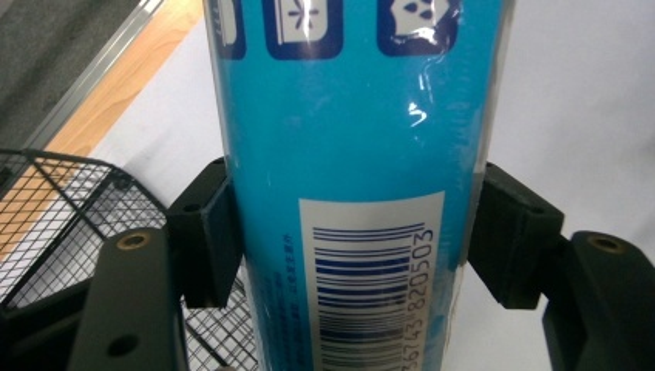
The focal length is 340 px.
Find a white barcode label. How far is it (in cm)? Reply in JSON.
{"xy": [369, 240], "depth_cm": 6.7}
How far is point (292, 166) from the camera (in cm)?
6.4
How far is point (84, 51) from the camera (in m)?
0.996
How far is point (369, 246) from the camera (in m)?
0.068
